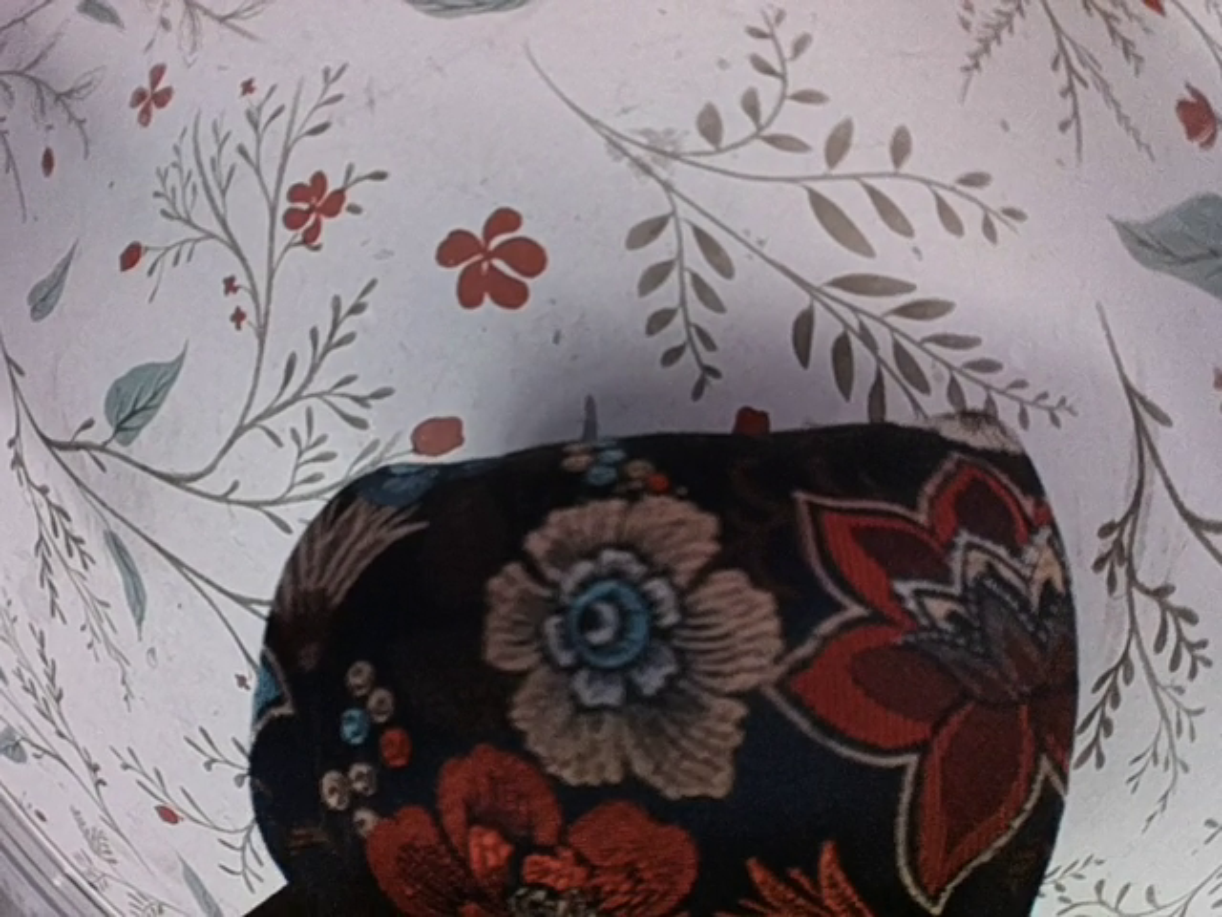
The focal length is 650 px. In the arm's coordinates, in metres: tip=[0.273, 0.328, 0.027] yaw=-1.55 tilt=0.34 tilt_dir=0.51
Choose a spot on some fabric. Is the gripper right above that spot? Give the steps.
Fabric: pixel (646, 677)
Where the gripper would land: (635, 741)
Error right in the picture ≈ 0.008 m
Error up in the picture ≈ 0.038 m
Picture right, in the arm's axes = (cos(yaw), sin(yaw)) = (cos(-1.55), sin(-1.55)) = (0.021, -1.000)
Picture up, in the arm's axes = (-sin(yaw), cos(yaw)) = (1.000, 0.021)
Move = error right × picture right + error up × picture up = 0.008 × (0.021, -1.000) + 0.038 × (1.000, 0.021) = (0.038, -0.007) m
New position = tip + move = (0.273, 0.328) + (0.038, -0.007) = (0.311, 0.321) m
Distance to move = √(0.038² + (-0.007)²) = 0.039 m
Lined up (within 0.02 m)? 0.039 ≥ 0.02, so no
